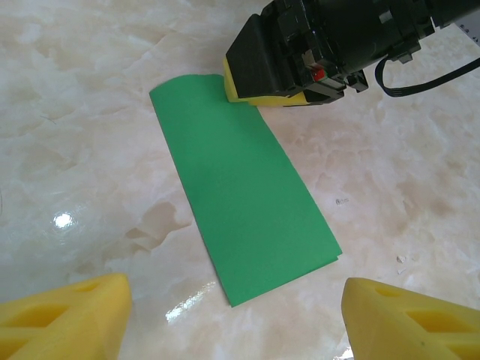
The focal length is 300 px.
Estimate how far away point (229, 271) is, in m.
0.211
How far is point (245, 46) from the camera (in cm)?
21.2
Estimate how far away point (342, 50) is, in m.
0.186
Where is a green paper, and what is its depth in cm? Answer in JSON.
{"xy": [267, 235], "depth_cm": 23.2}
